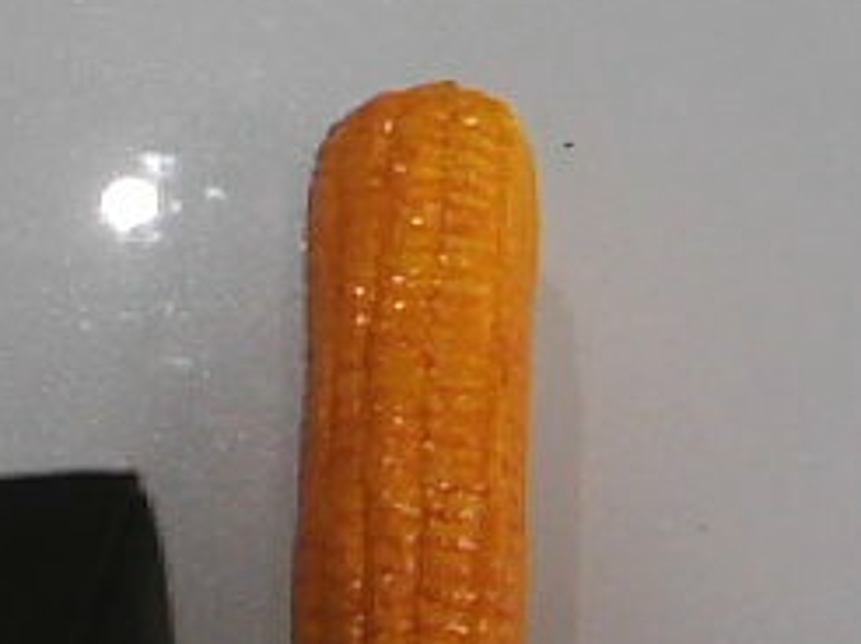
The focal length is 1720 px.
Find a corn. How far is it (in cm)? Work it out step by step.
Location: (421, 204)
Edges: (301, 465), (522, 472)
Span in pixels = √((522 - 301)² + (472 - 465)²) = 221 px
Real span ≈ 3.7 cm
Depth = focal length · real span / span in pixels = 1720 · 3.7 / 221 = 28.8 cm
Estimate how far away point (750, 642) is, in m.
0.31
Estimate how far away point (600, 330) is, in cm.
34.3
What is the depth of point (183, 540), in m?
0.32
